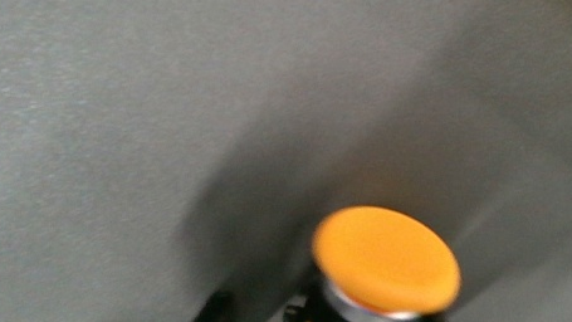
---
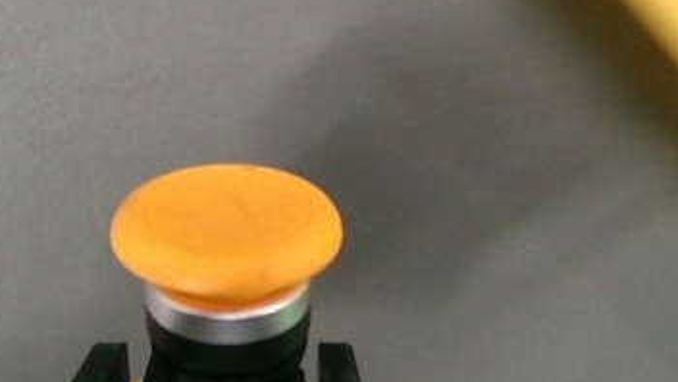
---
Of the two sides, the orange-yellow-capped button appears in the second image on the left.
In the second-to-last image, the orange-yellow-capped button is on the right.
